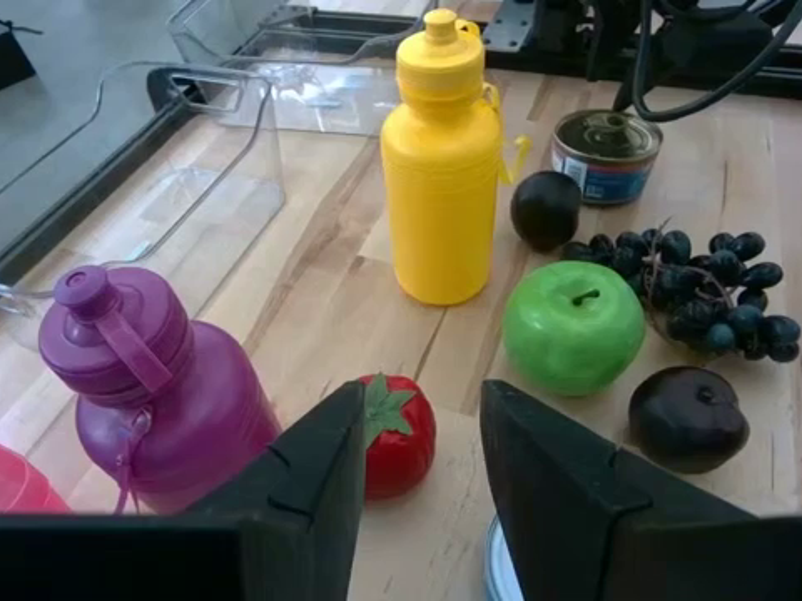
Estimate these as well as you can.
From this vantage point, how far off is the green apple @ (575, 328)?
It's about 30cm away.
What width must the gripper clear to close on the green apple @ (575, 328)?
Looks like 8cm.
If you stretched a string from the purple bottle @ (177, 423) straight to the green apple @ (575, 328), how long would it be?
Around 21cm.
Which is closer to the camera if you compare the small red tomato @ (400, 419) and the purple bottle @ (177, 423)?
The purple bottle, it seems.
